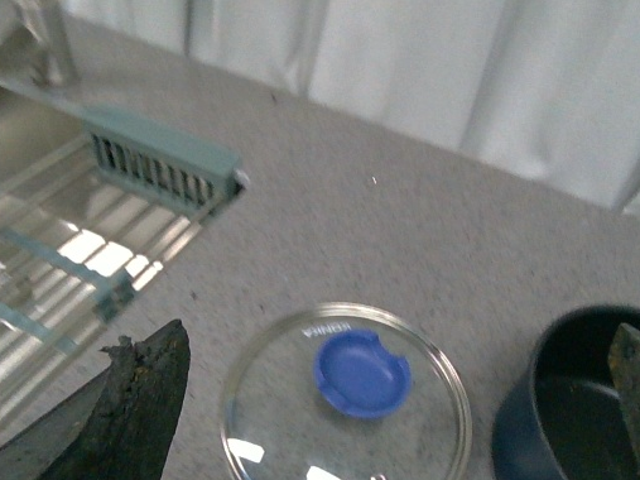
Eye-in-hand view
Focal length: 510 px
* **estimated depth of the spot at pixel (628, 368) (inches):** 3.6
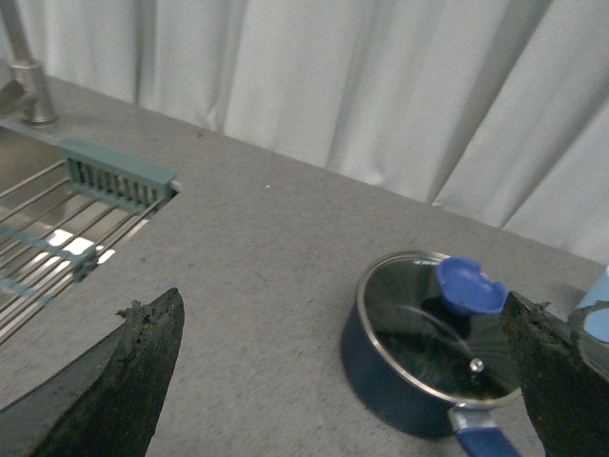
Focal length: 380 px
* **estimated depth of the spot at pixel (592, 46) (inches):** 18.6
